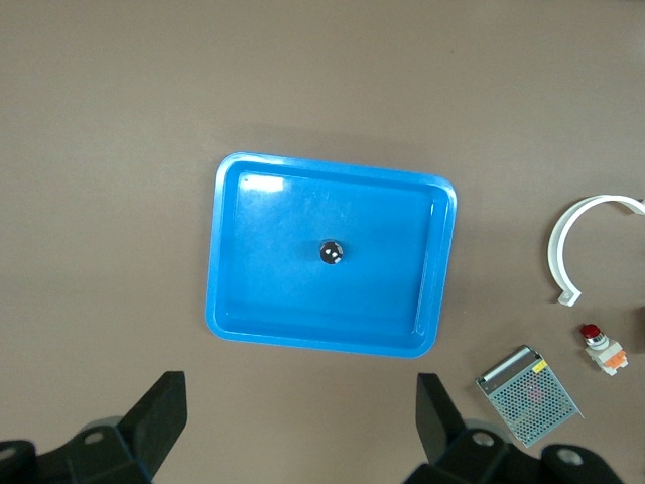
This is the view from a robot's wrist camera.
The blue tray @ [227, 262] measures 13.3 inches across.
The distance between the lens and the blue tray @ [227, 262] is 22.2 inches.
